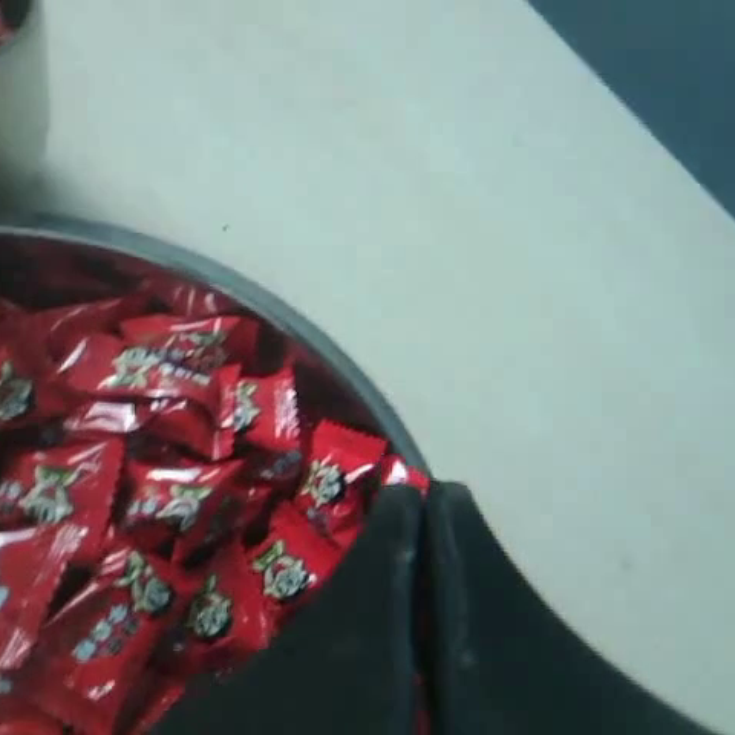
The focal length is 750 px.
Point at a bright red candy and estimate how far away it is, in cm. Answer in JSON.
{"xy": [54, 486], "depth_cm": 18.7}
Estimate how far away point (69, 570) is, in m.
0.177
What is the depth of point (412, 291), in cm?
30.4
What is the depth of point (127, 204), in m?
0.267
